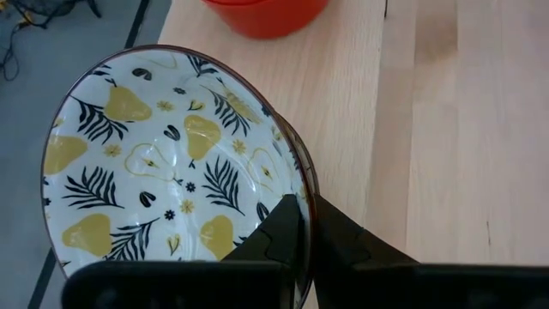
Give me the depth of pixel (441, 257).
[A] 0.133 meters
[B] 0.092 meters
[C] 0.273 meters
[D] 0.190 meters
C
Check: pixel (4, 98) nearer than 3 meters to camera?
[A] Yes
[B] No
A
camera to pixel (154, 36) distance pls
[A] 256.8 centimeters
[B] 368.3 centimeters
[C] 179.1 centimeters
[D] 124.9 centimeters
C
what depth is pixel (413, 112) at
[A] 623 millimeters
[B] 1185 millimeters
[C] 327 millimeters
C
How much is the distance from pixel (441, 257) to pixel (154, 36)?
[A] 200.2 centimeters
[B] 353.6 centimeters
A
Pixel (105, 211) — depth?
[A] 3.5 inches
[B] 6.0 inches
B
